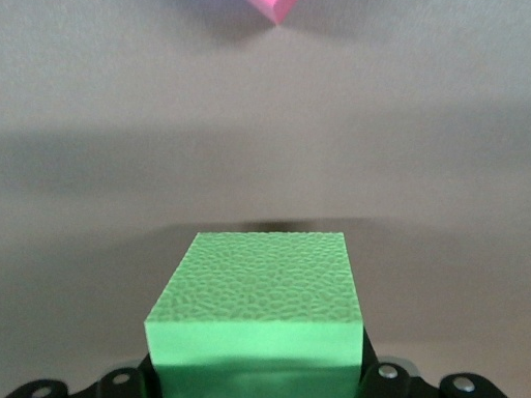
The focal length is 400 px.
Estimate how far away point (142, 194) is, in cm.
19.4
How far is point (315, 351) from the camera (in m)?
0.109
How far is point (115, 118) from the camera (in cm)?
18.3
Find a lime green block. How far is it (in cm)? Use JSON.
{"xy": [254, 328], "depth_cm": 10.7}
